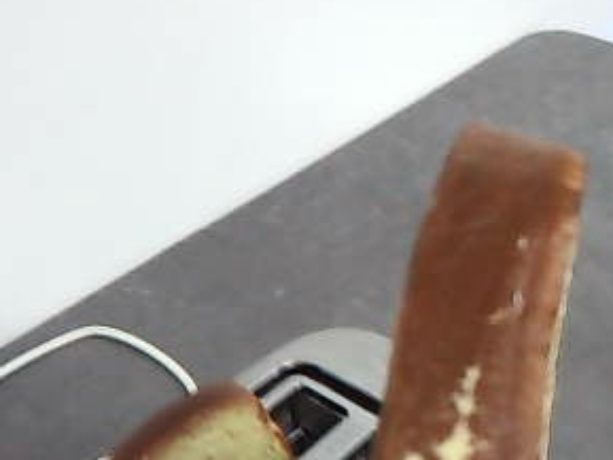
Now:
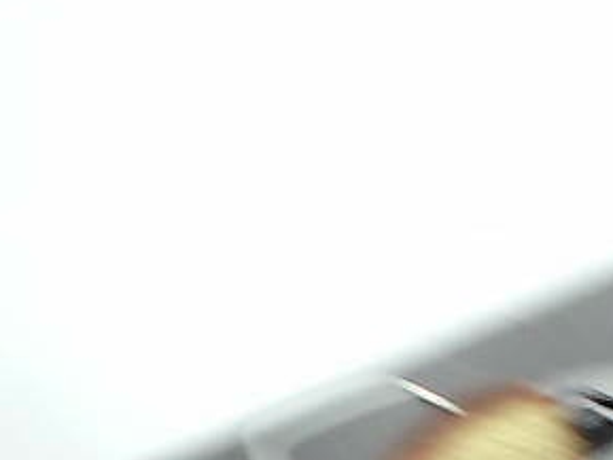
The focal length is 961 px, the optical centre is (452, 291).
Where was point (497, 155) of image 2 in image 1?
[162, 55]
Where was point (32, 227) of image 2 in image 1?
out of view
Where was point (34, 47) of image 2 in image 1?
out of view
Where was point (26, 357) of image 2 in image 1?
out of view
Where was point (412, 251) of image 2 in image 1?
[80, 175]
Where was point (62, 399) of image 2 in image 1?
out of view
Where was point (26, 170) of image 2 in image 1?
out of view
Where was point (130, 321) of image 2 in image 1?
out of view
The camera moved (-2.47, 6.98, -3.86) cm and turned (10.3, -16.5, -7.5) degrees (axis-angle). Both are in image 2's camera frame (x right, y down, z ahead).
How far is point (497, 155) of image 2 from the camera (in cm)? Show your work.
Match in image 1: (162, 55)
Lens distortion: small
Corrected for the turn = (162, 55) rotated by (-10.3, 16.5, 7.5) degrees = (471, 223)
Shift in y = 223 − 155 = 68 px
Pixels from centre = 223 − 291 = -68 px
Depth = (focal length × move down − pixels from centre × move ahead) / shift = (961 × 6.98 − (-68) × (-3.86)) / 68 = (6707.78 − 262.48) / 68 = 6445.3 / 68 = 94.8 cm
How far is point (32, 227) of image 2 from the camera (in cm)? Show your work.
Match in image 1: out of view, so can't triangulate
Estimated depth ≈ 70.4 cm
